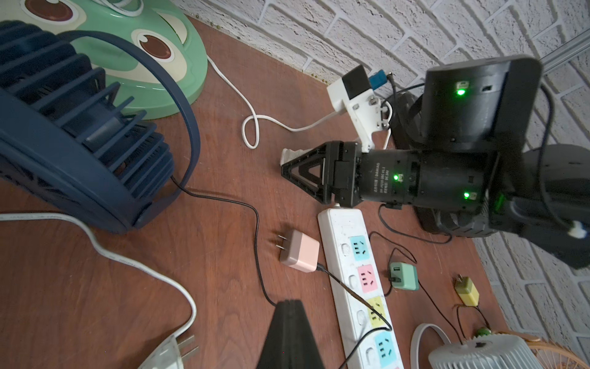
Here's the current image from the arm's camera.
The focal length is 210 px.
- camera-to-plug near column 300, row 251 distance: 259 mm
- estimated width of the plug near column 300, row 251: 50 mm
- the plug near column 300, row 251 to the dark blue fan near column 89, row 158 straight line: 211 mm
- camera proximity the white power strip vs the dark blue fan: the dark blue fan
